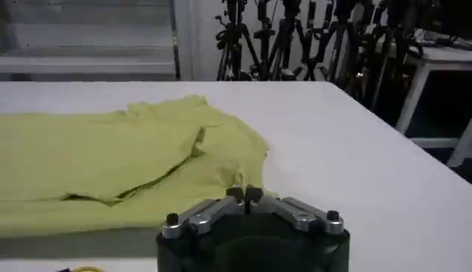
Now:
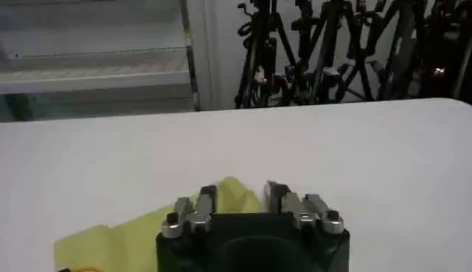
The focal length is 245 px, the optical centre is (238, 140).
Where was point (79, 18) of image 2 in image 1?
[85, 18]
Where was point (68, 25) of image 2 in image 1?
[75, 23]
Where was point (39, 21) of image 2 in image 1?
[50, 18]
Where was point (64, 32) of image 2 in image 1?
[71, 28]
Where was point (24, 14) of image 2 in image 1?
[38, 11]
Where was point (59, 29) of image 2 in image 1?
[67, 26]
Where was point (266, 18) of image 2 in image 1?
[234, 27]
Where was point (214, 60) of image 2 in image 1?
[196, 60]
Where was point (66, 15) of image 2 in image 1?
[74, 15]
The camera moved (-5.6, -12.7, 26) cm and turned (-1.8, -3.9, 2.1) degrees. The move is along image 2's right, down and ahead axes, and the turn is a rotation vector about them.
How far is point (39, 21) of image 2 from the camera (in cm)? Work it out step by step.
In image 1: (50, 18)
Lens distortion: small
Corrected for the turn = (50, 18) rotated by (1.8, 3.9, -2.1) degrees = (68, 21)
Disparity in x = 68 - 39 = 29 px
Pixels from centre = 68 - 238 = -170 px
Depth = (focal length × move right - pixels from centre × move ahead) / disparity = (245 × (-5.6) - (-170) × 26) / 29 = (-1372 - (-4420)) / 29 = 3048 / 29 = 105.1 cm
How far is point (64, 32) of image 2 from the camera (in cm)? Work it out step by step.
In image 1: (71, 28)
Lens distortion: small
Corrected for the turn = (71, 28) rotated by (1.8, 3.9, -2.1) degrees = (88, 29)
Disparity in x = 88 - 64 = 24 px
Pixels from centre = 88 - 238 = -150 px
Depth = (focal length × move right - pixels from centre × move ahead) / disparity = (245 × (-5.6) - (-150) × 26) / 24 = (-1372 - (-3900)) / 24 = 2528 / 24 = 105.3 cm
